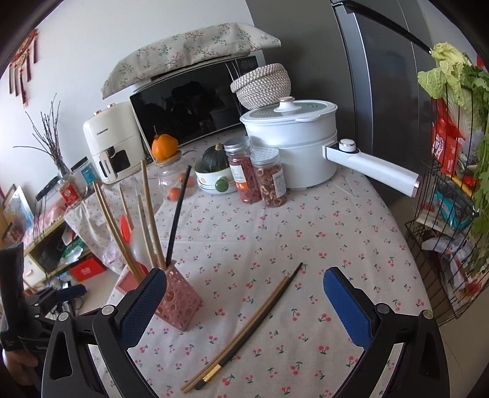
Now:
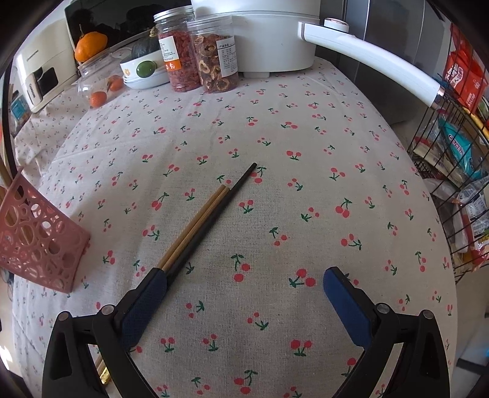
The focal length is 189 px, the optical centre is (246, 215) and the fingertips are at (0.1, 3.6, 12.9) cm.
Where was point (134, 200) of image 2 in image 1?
[234, 282]
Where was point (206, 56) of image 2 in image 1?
[265, 184]
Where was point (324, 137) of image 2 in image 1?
[341, 240]
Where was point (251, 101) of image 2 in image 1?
[297, 216]
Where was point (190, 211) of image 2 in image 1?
[269, 289]
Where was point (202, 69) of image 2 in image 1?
[263, 191]
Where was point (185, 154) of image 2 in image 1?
[262, 256]
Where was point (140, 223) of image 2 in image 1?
[240, 294]
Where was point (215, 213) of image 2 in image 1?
[283, 289]
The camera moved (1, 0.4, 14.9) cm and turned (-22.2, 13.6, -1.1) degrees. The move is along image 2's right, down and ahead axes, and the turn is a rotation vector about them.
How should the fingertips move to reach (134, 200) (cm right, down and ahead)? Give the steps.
Match in image 1: (234, 282)
Lens distortion: too large to triangulate
Estimated depth ≈ 14.9 cm
Right of the camera ≈ -10.1 cm
Down from the camera ≈ -1.4 cm
From the fingertips = (right, down, depth) − fingertips = (-10.1, -1.4, 14.9) − (0.1, 3.6, 12.9) = (-10.2, -5.0, 2.0) cm
Would closing now pinch that exact spot? no
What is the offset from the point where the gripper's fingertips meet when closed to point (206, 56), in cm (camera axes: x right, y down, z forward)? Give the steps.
Match in image 1: (265, 184)
Lens distortion: too large to triangulate
Estimated depth ≈ 17.4 cm
Right of the camera ≈ -5.1 cm
Down from the camera ≈ -20.4 cm
From the fingertips = (right, down, depth) − fingertips = (-5.1, -20.4, 17.4) − (0.1, 3.6, 12.9) = (-5.2, -24.0, 4.5) cm
Would closing now pinch that exact spot? no
